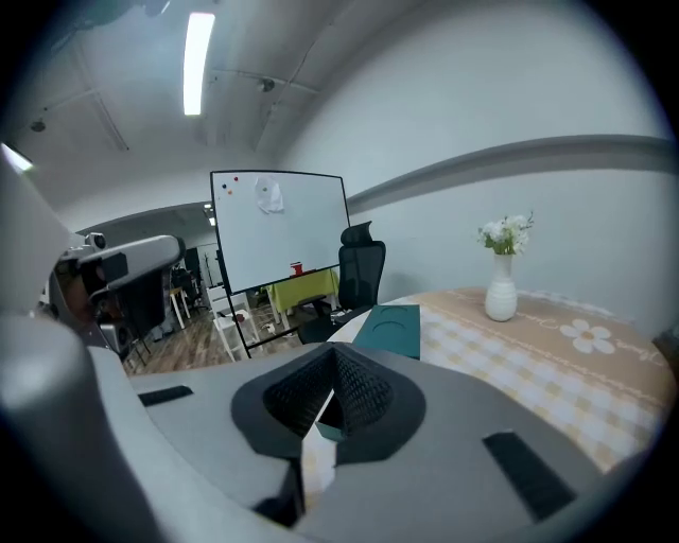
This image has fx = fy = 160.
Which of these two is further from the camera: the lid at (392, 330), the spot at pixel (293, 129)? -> The spot at pixel (293, 129).
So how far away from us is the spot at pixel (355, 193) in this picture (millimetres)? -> 1483 millimetres.
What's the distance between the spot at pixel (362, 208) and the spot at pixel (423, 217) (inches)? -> 26.7 inches.
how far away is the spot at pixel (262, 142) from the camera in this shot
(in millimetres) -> 2316 millimetres.
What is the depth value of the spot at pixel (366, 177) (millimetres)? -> 1338 millimetres.
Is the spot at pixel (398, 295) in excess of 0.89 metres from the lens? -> Yes.
